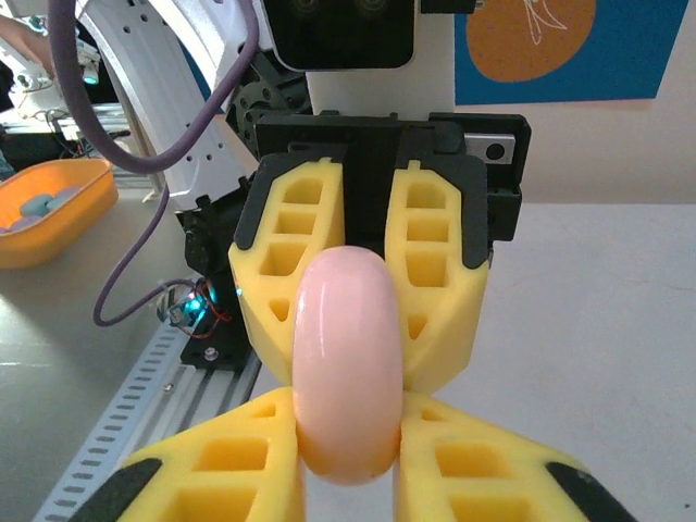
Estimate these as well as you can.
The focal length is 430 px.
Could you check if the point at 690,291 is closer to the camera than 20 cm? no
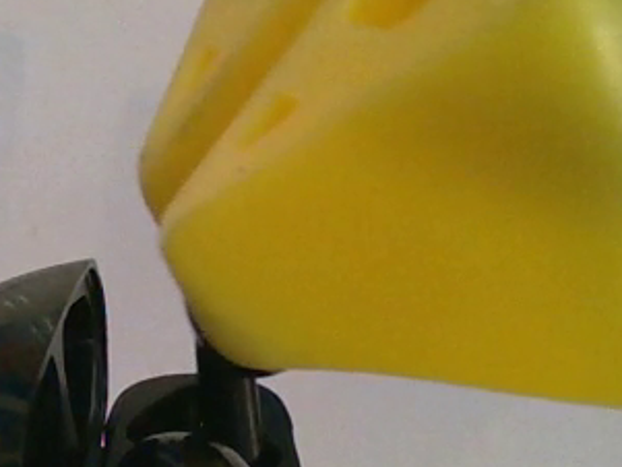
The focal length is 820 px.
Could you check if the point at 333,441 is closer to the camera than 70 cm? yes
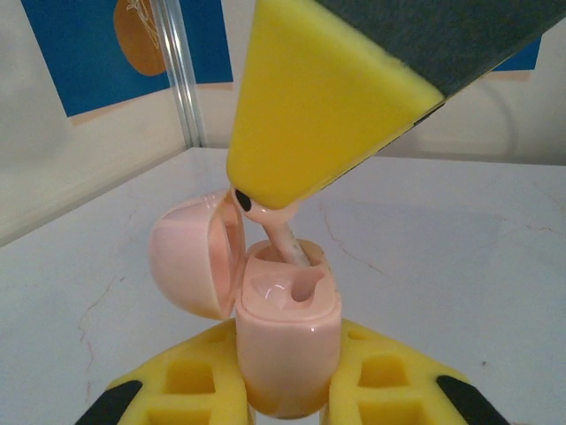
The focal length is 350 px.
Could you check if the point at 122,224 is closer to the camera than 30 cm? no
